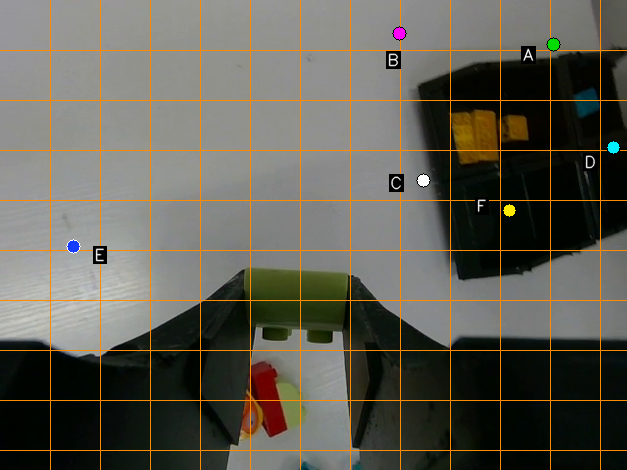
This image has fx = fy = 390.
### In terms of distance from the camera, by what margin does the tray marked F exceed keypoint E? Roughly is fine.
19 centimeters

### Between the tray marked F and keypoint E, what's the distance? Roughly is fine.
52 centimeters

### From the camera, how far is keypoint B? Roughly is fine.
48 centimeters

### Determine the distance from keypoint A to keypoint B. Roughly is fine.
28 centimeters

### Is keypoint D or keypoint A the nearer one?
keypoint D

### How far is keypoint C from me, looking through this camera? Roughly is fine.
48 centimeters

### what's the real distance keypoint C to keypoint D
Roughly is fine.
26 centimeters

